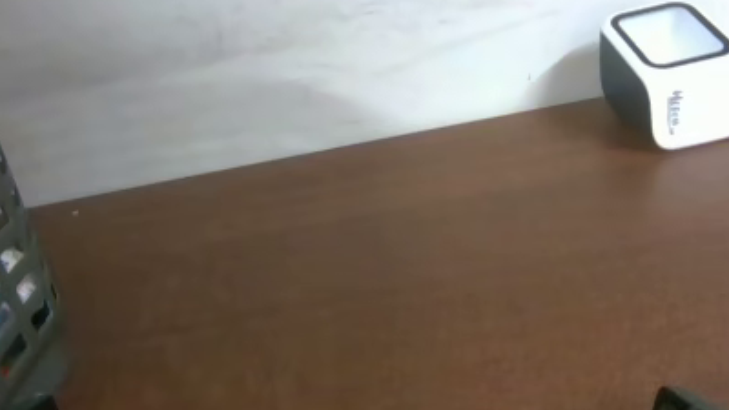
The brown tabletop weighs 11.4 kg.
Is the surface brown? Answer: Yes, the surface is brown.
dist the surface at (341, 350) to the point located at (682, 73) (cm)? Leave out the unit. Answer: 34.2
Tell me which of the pale wall located at (321, 33) and the point located at (682, 73) sits nearer to the lens. Answer: point located at (682, 73)
20 centimetres: is the surface at (565, 389) farther than that from the camera? Answer: yep
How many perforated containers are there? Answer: There is one perforated container.
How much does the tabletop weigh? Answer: The tabletop weighs 11.4 kg.
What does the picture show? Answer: A mostly bare brown surface against a pale wall, with a grey perforated container on the left and a white and black object at the top right.
What depth does the camera see the surface at (365, 42) at (cm)? Leave out the unit. Answer: 59.0
